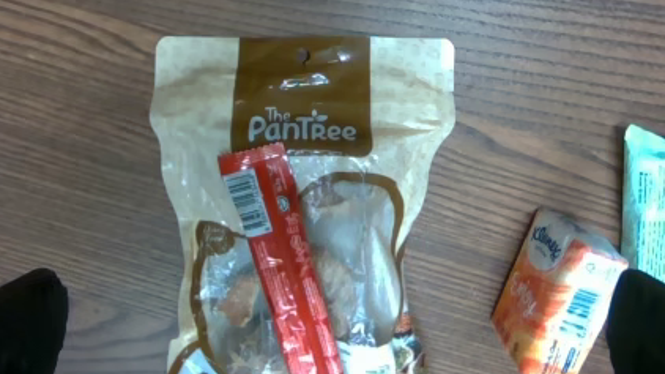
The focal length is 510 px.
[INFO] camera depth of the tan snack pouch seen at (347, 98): 0.26 metres
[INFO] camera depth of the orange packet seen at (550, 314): 0.24 metres
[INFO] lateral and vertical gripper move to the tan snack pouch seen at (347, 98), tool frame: right by 0.01 metres and down by 0.03 metres
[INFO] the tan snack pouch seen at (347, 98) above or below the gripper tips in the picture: above
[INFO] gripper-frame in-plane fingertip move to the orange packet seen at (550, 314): right by 0.11 metres and down by 0.12 metres
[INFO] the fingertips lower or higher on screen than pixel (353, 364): higher
